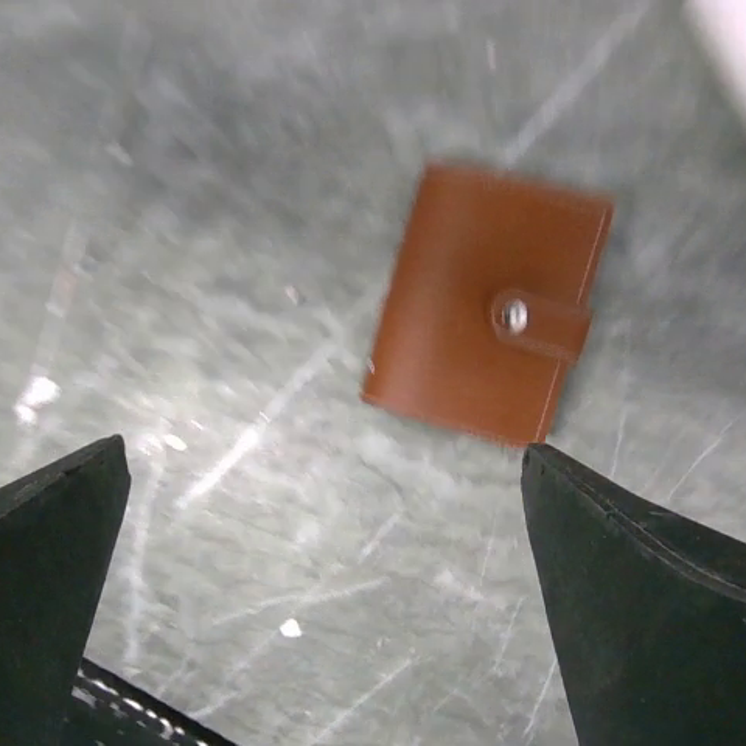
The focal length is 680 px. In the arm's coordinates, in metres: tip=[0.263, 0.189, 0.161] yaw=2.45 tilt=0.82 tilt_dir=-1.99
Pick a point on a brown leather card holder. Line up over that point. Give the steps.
Brown leather card holder: pixel (487, 311)
Where the gripper would land: (427, 387)
Offset right in the image ≈ 0.025 m
Offset up in the image ≈ 0.031 m
Image right, in the arm's axes = (cos(yaw), sin(yaw)) = (cos(2.45), sin(2.45)) = (-0.770, 0.638)
Image up, in the arm's axes = (-sin(yaw), cos(yaw)) = (-0.638, -0.770)
Move = offset right × image right + offset up × image up = 0.025 × (-0.770, 0.638) + 0.031 × (-0.638, -0.770) = (-0.039, -0.008) m
Goal = tip + move = (0.263, 0.189) + (-0.039, -0.008) = (0.224, 0.181) m
Distance to move = √((-0.039)² + (-0.008)²) = 0.040 m
Lined up before moving (within 0.02 m)? 0.040 ≥ 0.02, so no
